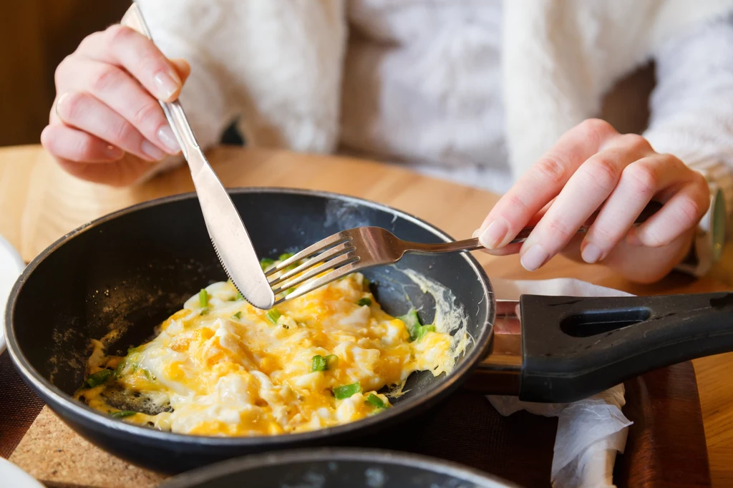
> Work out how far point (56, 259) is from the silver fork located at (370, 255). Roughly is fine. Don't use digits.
Fourteen centimetres
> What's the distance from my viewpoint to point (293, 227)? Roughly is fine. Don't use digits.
Fifty-one centimetres
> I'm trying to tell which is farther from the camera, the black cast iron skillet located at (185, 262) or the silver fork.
The black cast iron skillet
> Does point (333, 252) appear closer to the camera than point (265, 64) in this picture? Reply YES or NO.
YES
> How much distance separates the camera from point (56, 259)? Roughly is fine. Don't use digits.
Forty-five centimetres
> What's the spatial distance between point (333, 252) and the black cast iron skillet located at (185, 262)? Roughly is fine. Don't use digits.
Eleven centimetres
